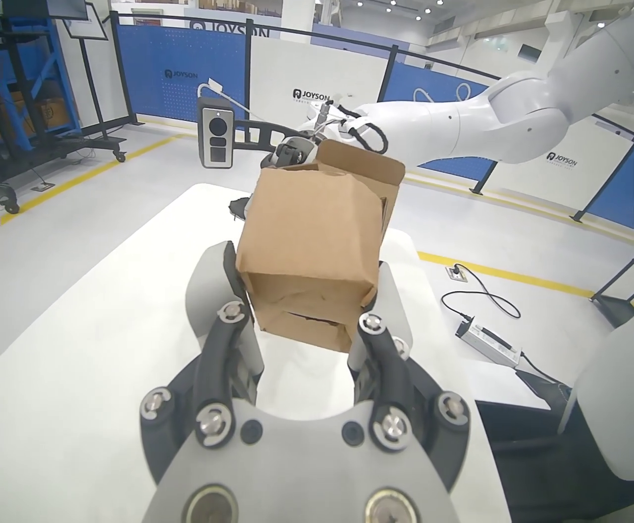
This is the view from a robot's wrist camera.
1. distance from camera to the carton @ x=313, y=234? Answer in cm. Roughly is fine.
About 11 cm.
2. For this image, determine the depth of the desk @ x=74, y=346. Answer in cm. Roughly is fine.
About 27 cm.
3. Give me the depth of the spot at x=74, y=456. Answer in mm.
About 194 mm.
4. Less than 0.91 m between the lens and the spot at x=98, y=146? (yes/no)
No.
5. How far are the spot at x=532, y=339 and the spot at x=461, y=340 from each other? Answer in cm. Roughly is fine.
About 46 cm.
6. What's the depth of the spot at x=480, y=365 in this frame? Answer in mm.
About 656 mm.
